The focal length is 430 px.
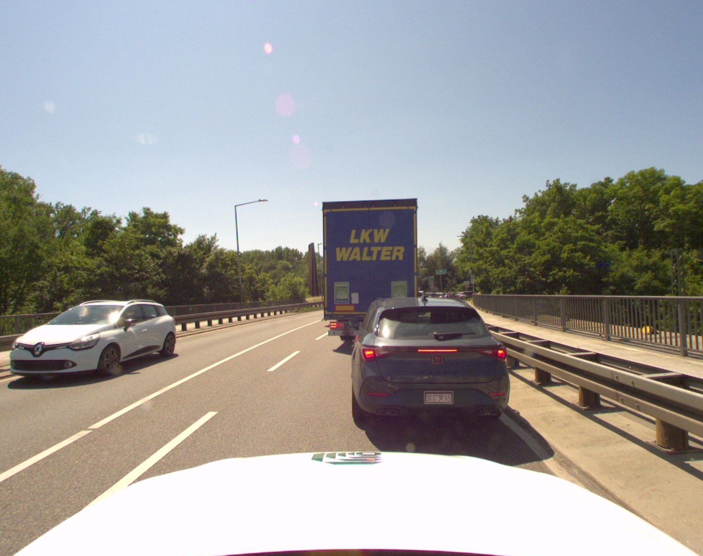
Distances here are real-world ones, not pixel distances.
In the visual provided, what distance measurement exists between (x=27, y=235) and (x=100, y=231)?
9719 mm

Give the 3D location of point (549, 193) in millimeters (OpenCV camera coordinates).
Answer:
(28327, -11963, 62631)

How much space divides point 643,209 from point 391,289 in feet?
196

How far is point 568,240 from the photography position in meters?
50.8

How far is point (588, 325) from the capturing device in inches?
415

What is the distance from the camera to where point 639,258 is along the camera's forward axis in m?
45.0

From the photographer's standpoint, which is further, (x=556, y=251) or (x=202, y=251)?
(x=556, y=251)

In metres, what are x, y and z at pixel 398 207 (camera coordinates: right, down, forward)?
(1.25, -1.86, 11.60)

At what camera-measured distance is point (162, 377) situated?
7.98 meters

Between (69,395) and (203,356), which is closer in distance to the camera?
(69,395)

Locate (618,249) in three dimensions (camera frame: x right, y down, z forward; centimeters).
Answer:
(3101, -317, 5078)

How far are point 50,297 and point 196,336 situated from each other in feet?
87.2

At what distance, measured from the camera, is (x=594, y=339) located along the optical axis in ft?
32.4

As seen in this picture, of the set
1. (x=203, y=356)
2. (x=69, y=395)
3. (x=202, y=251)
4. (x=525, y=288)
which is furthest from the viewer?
(x=525, y=288)

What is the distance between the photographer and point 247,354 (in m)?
10.9

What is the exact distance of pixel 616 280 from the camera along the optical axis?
44.5 meters

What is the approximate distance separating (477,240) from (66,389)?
52034 mm

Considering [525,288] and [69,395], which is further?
[525,288]

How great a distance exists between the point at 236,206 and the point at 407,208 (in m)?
23.9

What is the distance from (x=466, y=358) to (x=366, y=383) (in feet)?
3.40

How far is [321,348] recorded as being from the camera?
11866 mm

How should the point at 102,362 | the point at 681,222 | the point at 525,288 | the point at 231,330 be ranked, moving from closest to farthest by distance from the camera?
the point at 102,362 < the point at 231,330 < the point at 525,288 < the point at 681,222

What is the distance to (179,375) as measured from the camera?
8047 millimetres
